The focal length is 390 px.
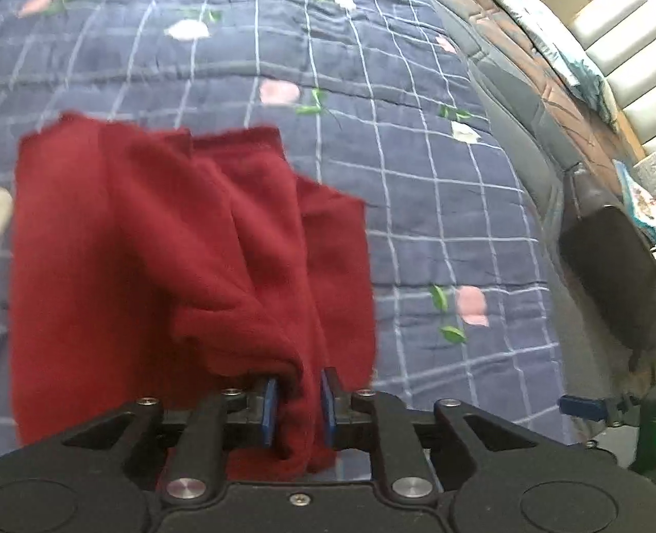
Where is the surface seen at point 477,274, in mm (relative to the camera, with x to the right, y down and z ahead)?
(151, 7, 370)

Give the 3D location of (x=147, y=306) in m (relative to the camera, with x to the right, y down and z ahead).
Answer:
(-0.103, 0.022, 0.201)

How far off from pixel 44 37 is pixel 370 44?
406mm

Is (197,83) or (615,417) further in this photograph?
(197,83)

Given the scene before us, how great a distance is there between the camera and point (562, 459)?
0.204 feet

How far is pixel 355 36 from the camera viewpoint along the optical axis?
44.5 cm

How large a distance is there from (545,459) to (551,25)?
4.342 feet

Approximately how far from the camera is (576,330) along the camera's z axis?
457 mm

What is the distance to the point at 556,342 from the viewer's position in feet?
1.253

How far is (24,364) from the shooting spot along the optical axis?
16.4cm

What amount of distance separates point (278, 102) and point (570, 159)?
617mm

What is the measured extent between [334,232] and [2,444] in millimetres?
287

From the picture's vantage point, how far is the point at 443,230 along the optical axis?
37.1 centimetres

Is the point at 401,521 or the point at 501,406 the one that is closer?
the point at 401,521

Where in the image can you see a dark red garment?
[130,249]

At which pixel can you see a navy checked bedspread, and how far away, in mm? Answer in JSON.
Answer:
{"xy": [243, 33], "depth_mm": 376}

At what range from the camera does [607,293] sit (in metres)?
0.477

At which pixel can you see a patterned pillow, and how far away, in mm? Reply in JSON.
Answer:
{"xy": [543, 33], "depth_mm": 871}

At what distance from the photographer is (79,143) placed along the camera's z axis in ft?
0.725

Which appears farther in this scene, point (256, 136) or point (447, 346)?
point (447, 346)
